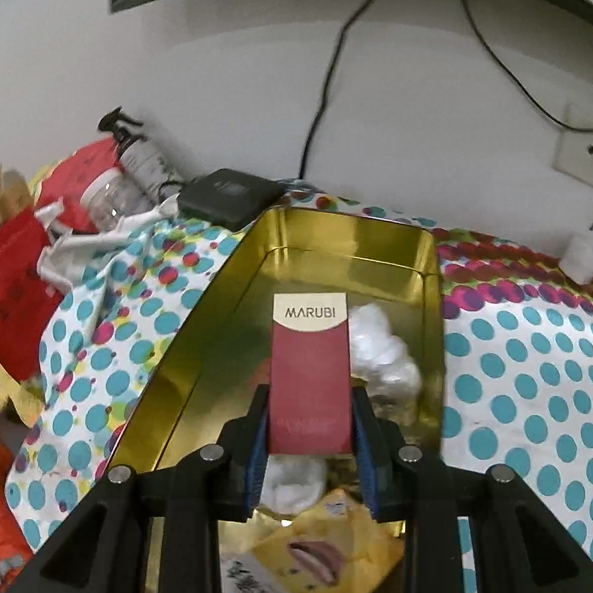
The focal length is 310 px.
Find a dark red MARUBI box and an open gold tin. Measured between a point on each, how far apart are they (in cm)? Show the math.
Dark red MARUBI box: at (310, 371), depth ≈ 10.9 cm
Open gold tin: at (355, 234), depth ≈ 27.8 cm
Gap across the image ≈ 10.0 cm
Depth gap = 27.8 - 10.9 = 16.9 cm
Straight-line distance = √(gap across the image² + depth gap²) = √(10.0² + 16.9²) = 19.6 cm
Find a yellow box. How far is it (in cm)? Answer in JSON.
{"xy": [325, 553], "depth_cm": 10.4}
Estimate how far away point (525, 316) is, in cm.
25.2
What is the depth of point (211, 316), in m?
0.213
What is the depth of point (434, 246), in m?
0.233
